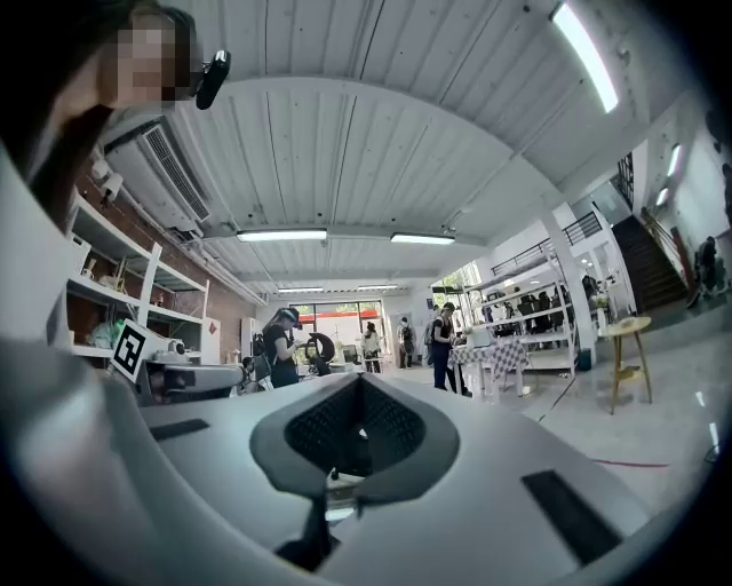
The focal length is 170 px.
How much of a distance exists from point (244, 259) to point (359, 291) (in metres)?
3.02

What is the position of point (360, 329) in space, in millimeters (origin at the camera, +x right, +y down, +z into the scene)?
(-98, 1079, 4605)

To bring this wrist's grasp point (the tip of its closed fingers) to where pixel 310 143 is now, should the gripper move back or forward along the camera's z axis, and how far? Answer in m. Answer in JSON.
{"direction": "forward", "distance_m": 1.253}

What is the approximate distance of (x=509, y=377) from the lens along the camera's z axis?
225.4 centimetres

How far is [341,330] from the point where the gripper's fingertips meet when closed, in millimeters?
4577

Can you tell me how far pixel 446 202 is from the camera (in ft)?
7.59

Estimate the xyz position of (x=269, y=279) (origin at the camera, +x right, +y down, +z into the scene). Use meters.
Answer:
(-2.371, -0.236, 3.988)

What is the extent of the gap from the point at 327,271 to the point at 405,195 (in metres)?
2.77

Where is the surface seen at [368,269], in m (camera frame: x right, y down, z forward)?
(0.115, -0.518, 4.484)

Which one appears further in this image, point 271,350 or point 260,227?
point 260,227

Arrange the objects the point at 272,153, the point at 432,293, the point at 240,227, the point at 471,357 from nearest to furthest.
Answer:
the point at 272,153
the point at 471,357
the point at 240,227
the point at 432,293

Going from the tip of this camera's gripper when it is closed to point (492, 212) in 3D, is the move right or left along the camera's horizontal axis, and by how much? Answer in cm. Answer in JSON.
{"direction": "right", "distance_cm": 224.2}

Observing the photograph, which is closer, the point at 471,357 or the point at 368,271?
the point at 471,357

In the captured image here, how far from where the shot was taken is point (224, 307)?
130.59 inches

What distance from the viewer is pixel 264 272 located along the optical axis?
398.6 cm

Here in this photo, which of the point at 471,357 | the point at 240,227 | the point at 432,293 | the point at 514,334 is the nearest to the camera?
the point at 471,357

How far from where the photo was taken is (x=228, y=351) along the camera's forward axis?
3223mm

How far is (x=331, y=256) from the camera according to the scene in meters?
3.65

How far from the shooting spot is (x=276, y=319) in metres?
1.65

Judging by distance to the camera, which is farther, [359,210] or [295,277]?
[295,277]

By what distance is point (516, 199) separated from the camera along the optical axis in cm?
211.6

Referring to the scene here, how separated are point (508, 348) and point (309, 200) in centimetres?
317.3

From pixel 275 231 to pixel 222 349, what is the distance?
2975 mm

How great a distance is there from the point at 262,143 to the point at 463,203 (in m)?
2.78

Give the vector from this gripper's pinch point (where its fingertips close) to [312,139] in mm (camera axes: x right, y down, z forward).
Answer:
(-490, -1503, 1211)

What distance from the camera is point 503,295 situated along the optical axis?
9.531 feet

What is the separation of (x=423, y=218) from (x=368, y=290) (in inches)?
106.55
